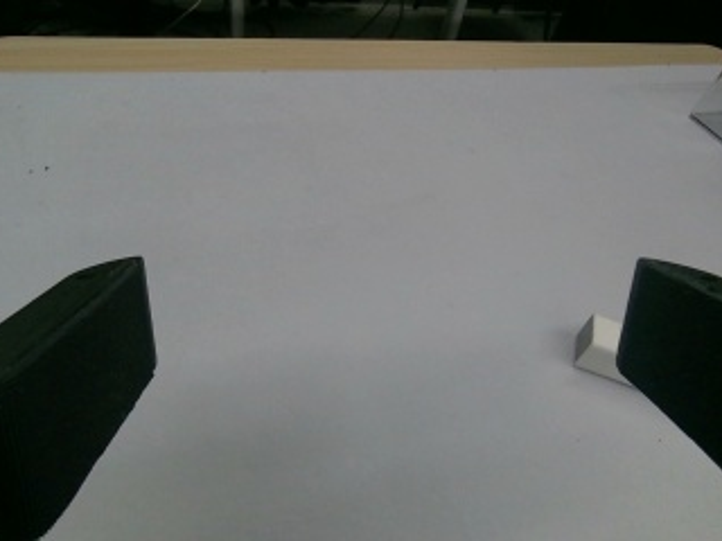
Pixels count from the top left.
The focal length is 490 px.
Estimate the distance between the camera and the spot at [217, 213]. Approximately 0.259 metres
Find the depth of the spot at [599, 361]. Approximately 0.223 metres
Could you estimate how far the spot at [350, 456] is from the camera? Approximately 0.186 metres
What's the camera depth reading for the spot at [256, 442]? Approximately 0.183 metres
